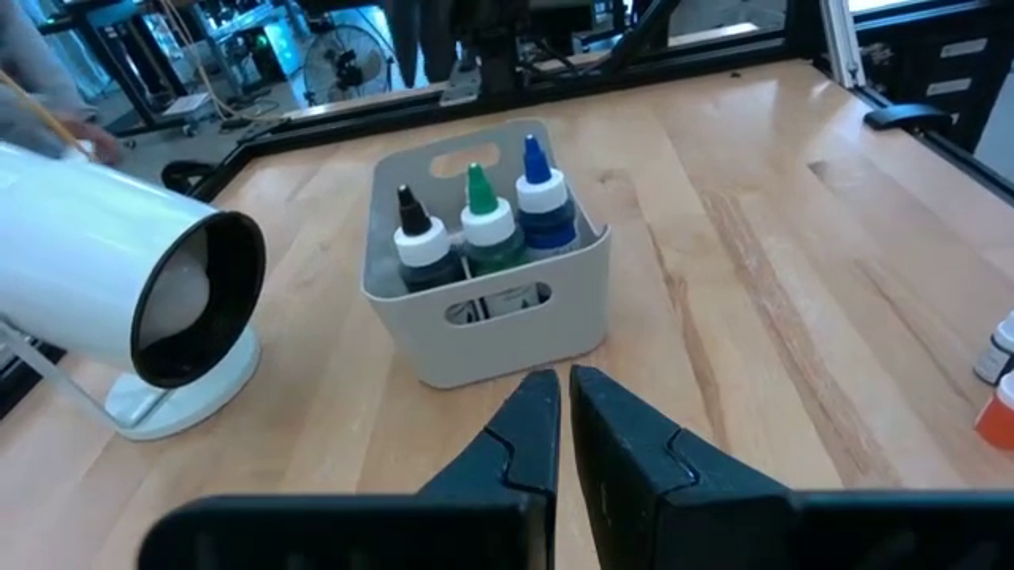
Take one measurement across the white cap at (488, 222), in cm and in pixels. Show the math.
Actual span ≈ 2.6 cm
Edges: (464, 230), (511, 216)
Span in pixels = √((511 − 464)² + (230 − 216)²) = 49 px
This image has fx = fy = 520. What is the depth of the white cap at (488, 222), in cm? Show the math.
Depth = focal length × actual span / span in pixels = 520 × 2.6 / 49 = 27.6 cm
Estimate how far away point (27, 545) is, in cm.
28.3
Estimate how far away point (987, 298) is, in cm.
28.1
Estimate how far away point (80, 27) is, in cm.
325.4
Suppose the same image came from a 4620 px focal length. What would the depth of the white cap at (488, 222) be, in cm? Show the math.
Depth = focal length × actual span / span in pixels = 4620 × 2.6 / 49 = 245.1 cm
